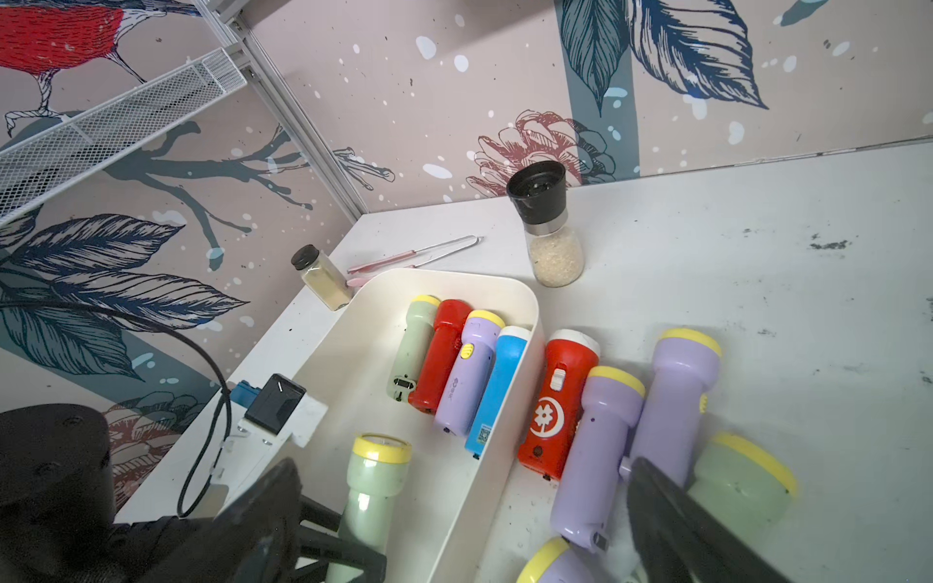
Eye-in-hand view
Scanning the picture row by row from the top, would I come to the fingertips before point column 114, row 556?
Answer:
Yes.
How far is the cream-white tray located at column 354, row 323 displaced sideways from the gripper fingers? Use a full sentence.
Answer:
The lateral shift required before the jaws line up with the cream-white tray located at column 354, row 323 is 14.5 centimetres to the left.
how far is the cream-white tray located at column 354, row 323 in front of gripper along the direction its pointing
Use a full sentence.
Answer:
Looking down the gripper's axis, the fingertips are behind the cream-white tray located at column 354, row 323 by 29.6 centimetres.
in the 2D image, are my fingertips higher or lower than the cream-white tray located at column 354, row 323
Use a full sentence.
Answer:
The fingertips are lower in the 2D image.
